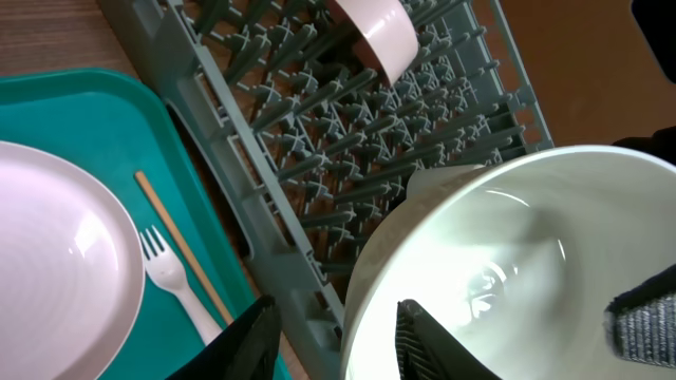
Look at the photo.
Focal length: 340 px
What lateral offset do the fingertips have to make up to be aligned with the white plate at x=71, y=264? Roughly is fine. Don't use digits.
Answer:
seven inches left
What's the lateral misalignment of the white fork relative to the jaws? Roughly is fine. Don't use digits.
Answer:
six inches left
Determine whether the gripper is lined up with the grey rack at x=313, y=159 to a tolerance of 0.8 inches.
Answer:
no
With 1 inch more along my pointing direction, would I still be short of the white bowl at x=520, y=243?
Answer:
yes
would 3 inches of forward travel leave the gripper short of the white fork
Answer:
yes
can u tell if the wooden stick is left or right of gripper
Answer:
left
